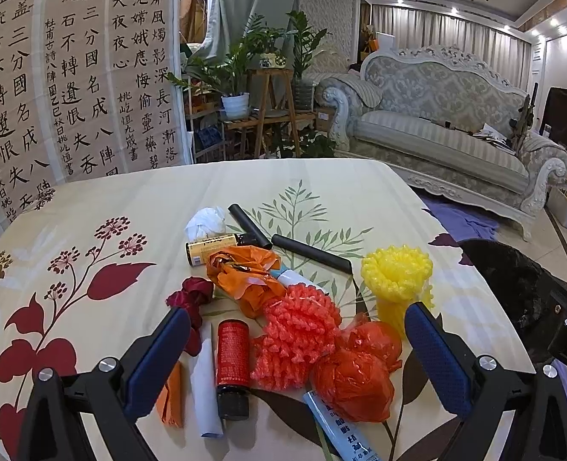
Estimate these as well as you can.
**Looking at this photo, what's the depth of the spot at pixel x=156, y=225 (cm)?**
31.0

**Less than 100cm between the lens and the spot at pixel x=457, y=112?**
no

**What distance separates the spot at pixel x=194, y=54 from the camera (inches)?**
43.5

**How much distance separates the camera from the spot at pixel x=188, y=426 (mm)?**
128

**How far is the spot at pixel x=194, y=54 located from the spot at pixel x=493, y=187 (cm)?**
194.3

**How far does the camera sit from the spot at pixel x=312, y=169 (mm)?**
437

